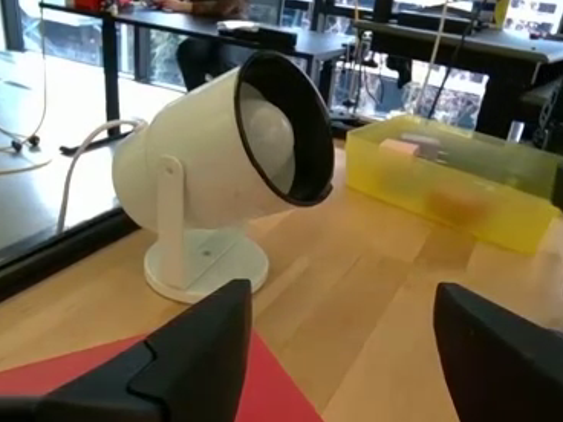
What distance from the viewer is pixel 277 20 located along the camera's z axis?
263.7 centimetres

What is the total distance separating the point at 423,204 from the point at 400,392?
275mm

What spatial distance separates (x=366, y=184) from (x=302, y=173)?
239 millimetres

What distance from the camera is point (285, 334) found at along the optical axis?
368mm

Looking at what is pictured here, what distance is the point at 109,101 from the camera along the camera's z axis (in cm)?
307.2

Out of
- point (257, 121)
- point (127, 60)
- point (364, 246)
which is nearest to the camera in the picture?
point (257, 121)

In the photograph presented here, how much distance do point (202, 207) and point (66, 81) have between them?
412.0 centimetres

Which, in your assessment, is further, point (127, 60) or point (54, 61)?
point (54, 61)

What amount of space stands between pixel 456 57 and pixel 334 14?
163.6 cm

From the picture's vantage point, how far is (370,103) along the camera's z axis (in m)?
2.727

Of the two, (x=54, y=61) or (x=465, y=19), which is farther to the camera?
(x=54, y=61)

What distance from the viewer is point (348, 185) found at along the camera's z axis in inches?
24.42

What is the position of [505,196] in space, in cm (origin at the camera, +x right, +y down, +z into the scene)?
(22.6, -1.5, 49.1)

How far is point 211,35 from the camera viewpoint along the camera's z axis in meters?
2.027

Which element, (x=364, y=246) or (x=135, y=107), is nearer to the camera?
(x=364, y=246)

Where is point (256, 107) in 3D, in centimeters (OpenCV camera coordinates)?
(-1.7, -7.3, 35.1)

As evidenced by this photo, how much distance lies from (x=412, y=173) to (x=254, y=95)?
258mm

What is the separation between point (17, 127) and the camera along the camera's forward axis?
323.1 cm

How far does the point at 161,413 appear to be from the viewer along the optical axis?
0.058 metres

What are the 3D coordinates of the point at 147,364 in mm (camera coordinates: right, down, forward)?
(-18, 21, 68)

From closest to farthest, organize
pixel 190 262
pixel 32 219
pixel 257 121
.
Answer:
pixel 257 121 → pixel 190 262 → pixel 32 219

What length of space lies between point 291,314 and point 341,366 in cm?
6.3

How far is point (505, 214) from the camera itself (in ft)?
1.637
